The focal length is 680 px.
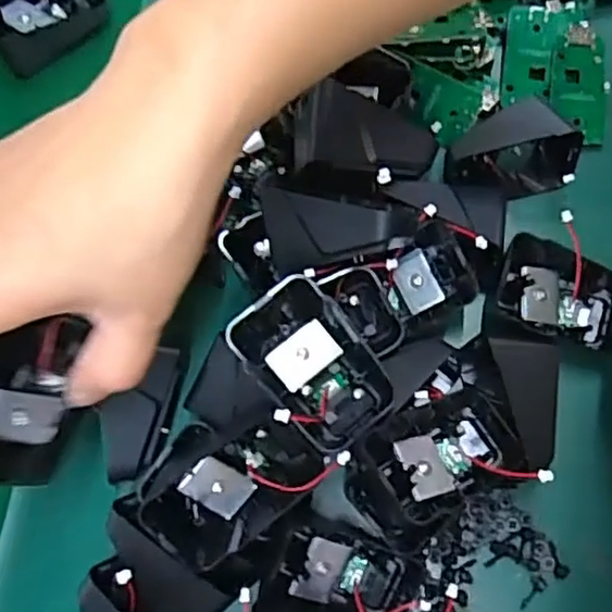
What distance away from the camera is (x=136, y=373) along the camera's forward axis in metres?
0.245

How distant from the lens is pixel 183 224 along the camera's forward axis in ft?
0.716

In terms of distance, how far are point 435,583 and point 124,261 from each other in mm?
209

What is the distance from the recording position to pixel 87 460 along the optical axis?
0.346m

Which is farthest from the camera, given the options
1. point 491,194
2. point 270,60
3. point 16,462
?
point 491,194

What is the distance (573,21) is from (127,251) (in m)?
0.296

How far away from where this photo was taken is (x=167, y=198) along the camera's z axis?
21.4 centimetres

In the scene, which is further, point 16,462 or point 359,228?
point 359,228

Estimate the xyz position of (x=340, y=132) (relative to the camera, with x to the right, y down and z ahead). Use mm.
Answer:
(17, -81, 321)

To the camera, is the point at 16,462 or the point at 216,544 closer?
the point at 16,462

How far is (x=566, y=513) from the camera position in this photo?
0.311 meters

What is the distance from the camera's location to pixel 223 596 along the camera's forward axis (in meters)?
0.281

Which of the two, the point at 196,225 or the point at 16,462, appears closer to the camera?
the point at 196,225

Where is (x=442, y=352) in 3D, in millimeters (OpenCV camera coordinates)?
(63, 22, 309)

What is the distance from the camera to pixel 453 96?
1.197ft

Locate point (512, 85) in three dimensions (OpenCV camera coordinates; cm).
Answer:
(11.4, -12.2, 37.1)

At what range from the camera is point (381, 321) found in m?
0.323

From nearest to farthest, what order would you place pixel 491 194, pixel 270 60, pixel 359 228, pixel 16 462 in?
1. pixel 270 60
2. pixel 16 462
3. pixel 359 228
4. pixel 491 194

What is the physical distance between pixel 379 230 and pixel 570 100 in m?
0.160

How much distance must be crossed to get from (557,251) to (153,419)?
20.6 cm

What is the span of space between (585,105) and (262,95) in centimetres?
23.0

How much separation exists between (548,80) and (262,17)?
0.728 ft

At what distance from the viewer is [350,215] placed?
0.947 ft
